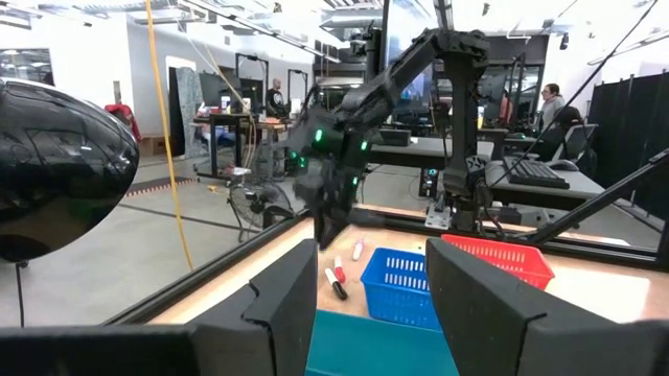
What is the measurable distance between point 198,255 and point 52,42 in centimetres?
362.5

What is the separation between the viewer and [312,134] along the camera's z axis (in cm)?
49.2

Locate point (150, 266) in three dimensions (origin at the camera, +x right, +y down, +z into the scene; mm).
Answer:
(-1218, 491, 2186)

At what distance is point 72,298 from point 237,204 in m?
1.132

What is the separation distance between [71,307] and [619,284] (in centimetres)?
224.3

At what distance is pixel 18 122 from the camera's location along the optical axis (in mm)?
198

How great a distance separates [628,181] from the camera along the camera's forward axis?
0.613 m

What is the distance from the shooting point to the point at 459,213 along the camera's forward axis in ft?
2.395

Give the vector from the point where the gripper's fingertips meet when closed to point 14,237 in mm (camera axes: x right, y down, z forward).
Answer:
(-205, 9, 92)

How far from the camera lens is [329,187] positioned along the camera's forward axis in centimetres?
52.7

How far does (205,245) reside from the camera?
8.063ft

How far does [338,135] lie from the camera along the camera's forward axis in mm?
514

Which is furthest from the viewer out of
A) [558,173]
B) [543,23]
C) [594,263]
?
[543,23]

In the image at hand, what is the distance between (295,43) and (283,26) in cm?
25.6

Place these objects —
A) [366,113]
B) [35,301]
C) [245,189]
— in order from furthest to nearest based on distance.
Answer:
1. [245,189]
2. [35,301]
3. [366,113]

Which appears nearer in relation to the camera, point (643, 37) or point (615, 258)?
point (615, 258)

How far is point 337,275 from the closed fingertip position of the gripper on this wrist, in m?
0.446

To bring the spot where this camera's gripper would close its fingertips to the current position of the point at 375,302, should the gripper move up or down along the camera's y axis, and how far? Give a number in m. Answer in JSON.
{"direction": "down", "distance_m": 0.121}

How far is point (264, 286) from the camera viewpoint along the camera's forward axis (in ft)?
0.240

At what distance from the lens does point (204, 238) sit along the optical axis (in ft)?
8.527

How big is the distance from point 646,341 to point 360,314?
0.432m

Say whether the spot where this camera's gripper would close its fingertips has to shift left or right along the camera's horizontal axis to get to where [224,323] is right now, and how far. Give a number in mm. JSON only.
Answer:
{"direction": "left", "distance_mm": 30}

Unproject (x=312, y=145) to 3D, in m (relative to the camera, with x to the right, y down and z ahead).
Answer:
(-0.037, -0.067, 0.500)

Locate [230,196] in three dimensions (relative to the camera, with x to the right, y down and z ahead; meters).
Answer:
(-0.833, 0.042, 2.639)

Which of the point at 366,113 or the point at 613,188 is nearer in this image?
the point at 366,113

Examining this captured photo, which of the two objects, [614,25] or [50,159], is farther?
[614,25]

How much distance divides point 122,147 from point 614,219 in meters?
4.177
